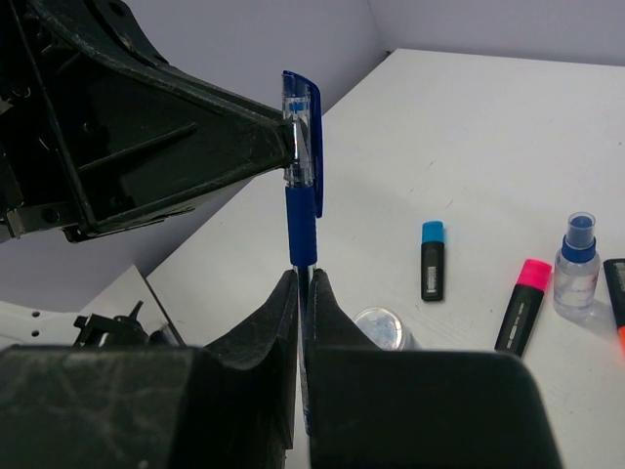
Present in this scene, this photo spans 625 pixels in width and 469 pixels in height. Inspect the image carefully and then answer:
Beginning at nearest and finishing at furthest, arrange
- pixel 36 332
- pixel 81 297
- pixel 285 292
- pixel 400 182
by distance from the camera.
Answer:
pixel 285 292 < pixel 36 332 < pixel 400 182 < pixel 81 297

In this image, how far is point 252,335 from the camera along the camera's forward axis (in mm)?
85

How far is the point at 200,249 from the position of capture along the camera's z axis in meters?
0.67

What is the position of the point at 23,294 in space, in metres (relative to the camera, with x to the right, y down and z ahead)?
(-0.488, 0.103, 0.622)

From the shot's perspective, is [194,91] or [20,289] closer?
[194,91]

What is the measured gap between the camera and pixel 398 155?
606 mm

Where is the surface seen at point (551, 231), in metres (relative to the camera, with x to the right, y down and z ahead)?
(0.256, -0.001, 0.422)

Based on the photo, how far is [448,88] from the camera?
66.4 cm

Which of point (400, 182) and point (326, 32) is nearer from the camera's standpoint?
point (400, 182)

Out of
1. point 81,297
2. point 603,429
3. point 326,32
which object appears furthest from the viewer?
point 326,32

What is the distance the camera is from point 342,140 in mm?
696

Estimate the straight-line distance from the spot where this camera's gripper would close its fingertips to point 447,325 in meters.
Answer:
0.30

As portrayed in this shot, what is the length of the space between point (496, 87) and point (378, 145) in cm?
20.8

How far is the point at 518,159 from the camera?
19.81 inches

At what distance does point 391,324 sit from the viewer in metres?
0.38

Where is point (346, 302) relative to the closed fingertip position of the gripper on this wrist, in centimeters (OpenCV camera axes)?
(3.7, 6.9, 32.8)

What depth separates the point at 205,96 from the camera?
0.430ft

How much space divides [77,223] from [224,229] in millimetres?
537

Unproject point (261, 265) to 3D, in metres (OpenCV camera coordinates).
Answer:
(-0.091, 0.051, 0.581)

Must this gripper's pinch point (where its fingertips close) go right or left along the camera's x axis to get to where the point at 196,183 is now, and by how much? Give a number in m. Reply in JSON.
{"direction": "left", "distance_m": 0.039}

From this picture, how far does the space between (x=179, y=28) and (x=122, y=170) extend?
0.57 m

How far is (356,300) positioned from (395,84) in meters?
0.47

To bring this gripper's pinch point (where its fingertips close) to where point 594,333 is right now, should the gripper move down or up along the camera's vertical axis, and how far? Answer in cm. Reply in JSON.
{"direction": "down", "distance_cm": 7.3}

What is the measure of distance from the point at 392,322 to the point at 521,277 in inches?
5.59

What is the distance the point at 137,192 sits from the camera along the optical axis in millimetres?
147

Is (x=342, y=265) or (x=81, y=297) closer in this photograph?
(x=342, y=265)

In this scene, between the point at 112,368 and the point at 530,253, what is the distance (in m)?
0.46
